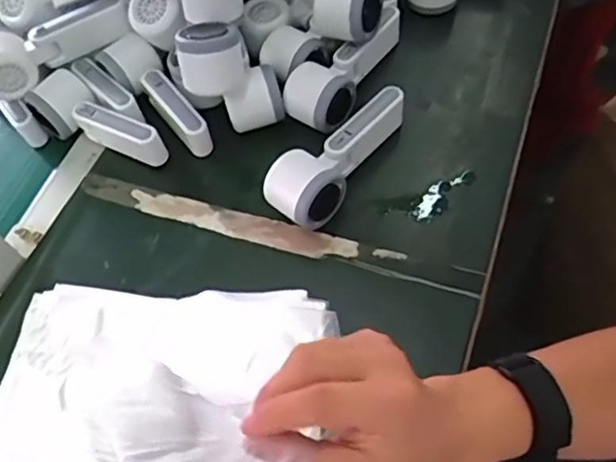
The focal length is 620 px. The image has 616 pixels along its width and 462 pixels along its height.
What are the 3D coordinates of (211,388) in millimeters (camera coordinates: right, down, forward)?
(-70, 114, 446)

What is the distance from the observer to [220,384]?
0.448 metres

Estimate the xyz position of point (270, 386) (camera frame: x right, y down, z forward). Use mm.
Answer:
(-19, 80, 316)

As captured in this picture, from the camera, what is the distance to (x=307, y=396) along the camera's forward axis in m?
0.298

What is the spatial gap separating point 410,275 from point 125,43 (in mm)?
392

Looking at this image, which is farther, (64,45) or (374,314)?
(64,45)

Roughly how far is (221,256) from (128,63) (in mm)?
256

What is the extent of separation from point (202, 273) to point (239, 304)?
3.84 inches

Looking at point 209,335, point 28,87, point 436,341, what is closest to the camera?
point 209,335

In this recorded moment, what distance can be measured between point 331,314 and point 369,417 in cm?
16.7

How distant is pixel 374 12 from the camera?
2.008 ft

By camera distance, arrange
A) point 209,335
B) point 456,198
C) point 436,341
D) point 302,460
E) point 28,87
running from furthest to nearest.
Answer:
point 28,87, point 456,198, point 436,341, point 209,335, point 302,460

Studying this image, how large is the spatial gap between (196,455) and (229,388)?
0.120 meters

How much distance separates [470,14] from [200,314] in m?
0.481

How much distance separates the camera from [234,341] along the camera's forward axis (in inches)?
18.19

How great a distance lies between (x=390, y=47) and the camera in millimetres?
675

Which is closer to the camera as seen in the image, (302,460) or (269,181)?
(302,460)

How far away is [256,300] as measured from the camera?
1.581 ft

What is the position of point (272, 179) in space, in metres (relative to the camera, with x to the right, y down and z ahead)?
(-0.032, -0.047, 0.560)

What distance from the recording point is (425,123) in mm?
631

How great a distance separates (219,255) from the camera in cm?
57.1

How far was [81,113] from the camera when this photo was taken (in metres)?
0.617

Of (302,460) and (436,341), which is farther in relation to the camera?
(436,341)
